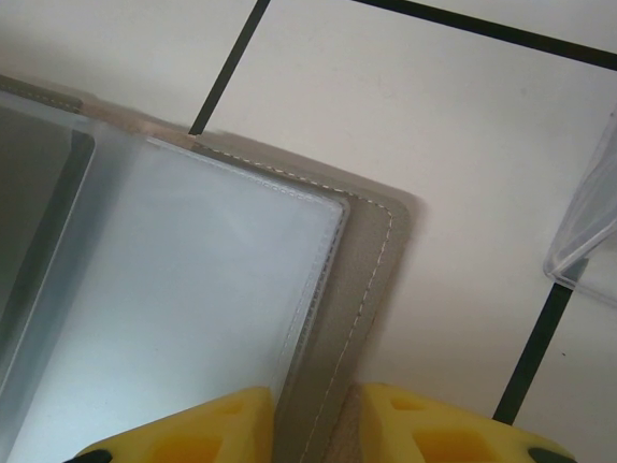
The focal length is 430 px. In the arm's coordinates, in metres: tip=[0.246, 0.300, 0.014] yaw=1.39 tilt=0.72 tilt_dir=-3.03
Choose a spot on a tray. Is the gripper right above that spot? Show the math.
Tray: pixel (610, 225)
Spot straight below the gripper: (318, 406)
Gap right in the image ≈ 0.063 m
Gap up in the image ≈ 0.037 m
Image right, in the arm's axes = (cos(yaw), sin(yaw)) = (cos(1.39), sin(1.39)) = (0.180, 0.984)
Image up, in the arm's axes = (-sin(yaw), cos(yaw)) = (-0.984, 0.180)
Move = gap right · image right + gap up · image up = 0.063 · (0.180, 0.984) + 0.037 · (-0.984, 0.180) = (-0.025, 0.069) m
Goal = tip + move = (0.246, 0.300) + (-0.025, 0.069) = (0.221, 0.369) m
Distance to move = √((-0.025)² + 0.069²) = 0.073 m
Lined up (within 0.02 m)? 0.073 ≥ 0.02, so no
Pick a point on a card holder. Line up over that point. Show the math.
Card holder: pixel (368, 257)
Spot straight below the gripper: (318, 406)
Gap right in the image ≈ 0.012 m
Gap up in the image ≈ 0.033 m
Image right, in the arm's axes = (cos(yaw), sin(yaw)) = (cos(1.39), sin(1.39)) = (0.180, 0.984)
Image up, in the arm's axes = (-sin(yaw), cos(yaw)) = (-0.984, 0.180)
Move = gap right · image right + gap up · image up = 0.012 · (0.180, 0.984) + 0.033 · (-0.984, 0.180) = (-0.030, 0.018) m
Goal = tip + move = (0.246, 0.300) + (-0.030, 0.018) = (0.216, 0.318) m
Distance to move = √((-0.030)² + 0.018²) = 0.035 m
Lined up before moving (within 0.02 m)? 0.035 ≥ 0.02, so no
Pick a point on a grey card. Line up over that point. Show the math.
Grey card: pixel (8, 257)
Spot straight below the gripper: (318, 406)
Gap right in the image ≈ -0.084 m
Gap up in the image ≈ 0.037 m
Image right, in the arm's axes = (cos(yaw), sin(yaw)) = (cos(1.39), sin(1.39)) = (0.180, 0.984)
Image up, in the arm's axes = (-sin(yaw), cos(yaw)) = (-0.984, 0.180)
Move = gap right · image right + gap up · image up = -0.084 · (0.180, 0.984) + 0.037 · (-0.984, 0.180) = (-0.052, -0.076) m
Goal = tip + move = (0.246, 0.300) + (-0.052, -0.076) = (0.194, 0.224) m
Distance to move = √((-0.052)² + (-0.076)²) = 0.092 m
Lined up before moving (within 0.02 m)? 0.092 ≥ 0.02, so no
